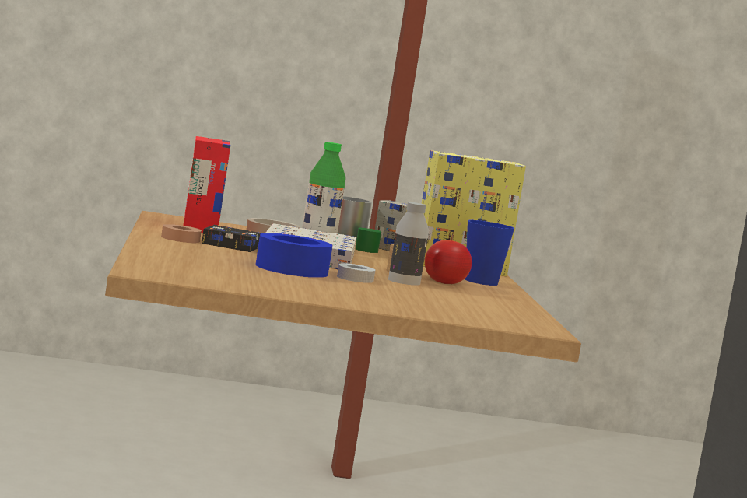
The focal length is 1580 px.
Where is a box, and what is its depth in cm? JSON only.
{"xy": [206, 183], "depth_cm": 274.2}
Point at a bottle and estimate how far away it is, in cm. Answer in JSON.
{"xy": [409, 246], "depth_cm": 252.2}
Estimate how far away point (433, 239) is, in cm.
277.6
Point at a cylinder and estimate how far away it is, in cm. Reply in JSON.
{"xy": [368, 240], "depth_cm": 284.8}
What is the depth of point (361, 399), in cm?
436.8
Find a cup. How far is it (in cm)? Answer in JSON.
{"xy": [487, 250], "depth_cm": 265.5}
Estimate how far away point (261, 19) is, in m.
5.220
